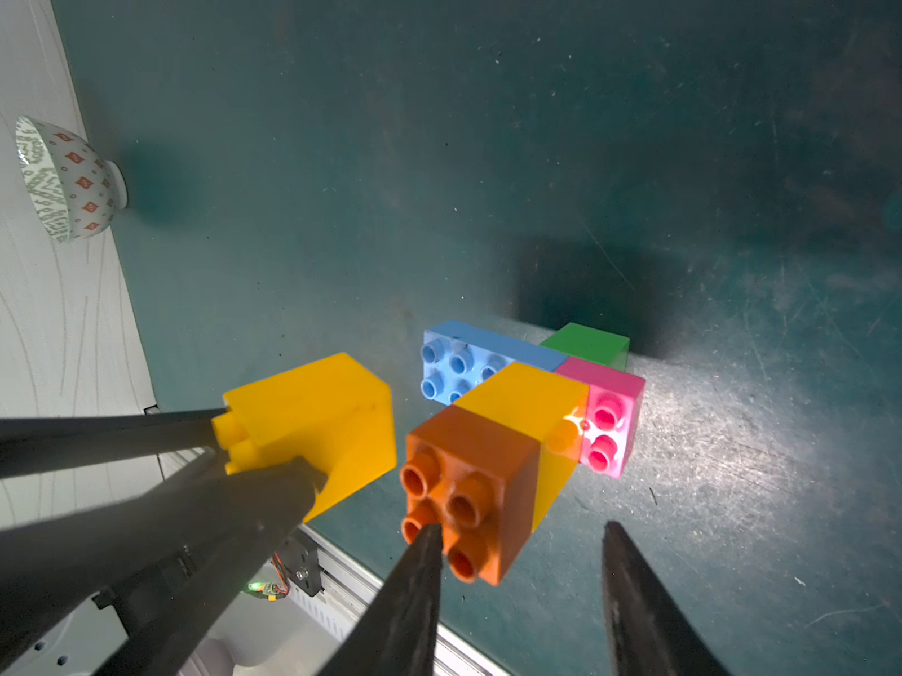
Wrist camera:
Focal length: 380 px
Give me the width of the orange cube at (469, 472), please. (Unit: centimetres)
roughly 3.5 centimetres
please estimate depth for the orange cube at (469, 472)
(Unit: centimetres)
roughly 9.3 centimetres
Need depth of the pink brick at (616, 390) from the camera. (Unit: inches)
roughly 5.2 inches
